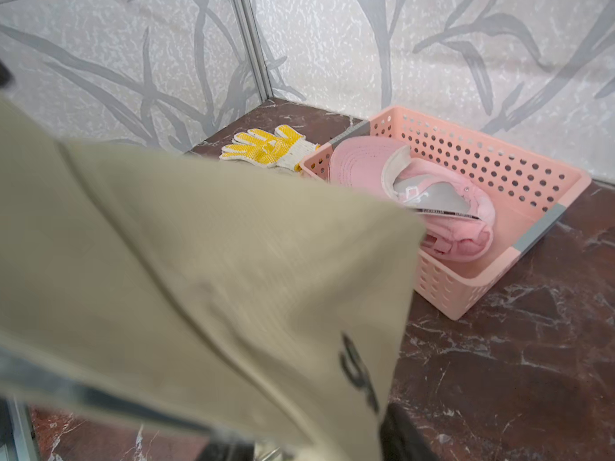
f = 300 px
**Question:** How far forward of the tool tip is the pink basket at pixel [533, 186], along the tool axis?
**Answer:** 12.4 inches

**Question:** How far do I need to slide sideways to line up with the pink basket at pixel [533, 186]?
**Answer:** 11.0 inches right

